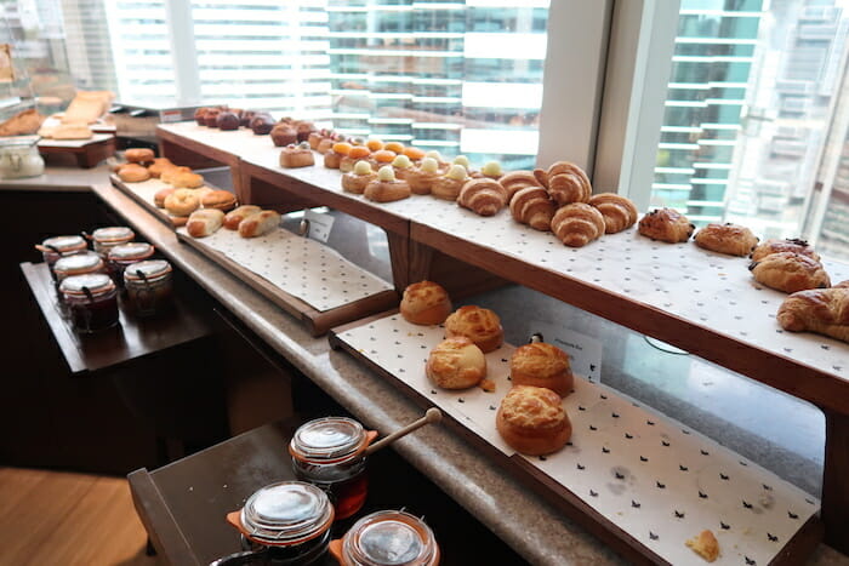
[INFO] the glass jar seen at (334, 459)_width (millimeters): 104
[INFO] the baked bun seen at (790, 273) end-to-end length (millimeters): 88
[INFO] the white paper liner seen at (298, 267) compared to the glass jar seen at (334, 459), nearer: glass jar
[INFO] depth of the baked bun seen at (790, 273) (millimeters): 821
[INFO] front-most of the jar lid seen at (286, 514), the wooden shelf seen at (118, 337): jar lid
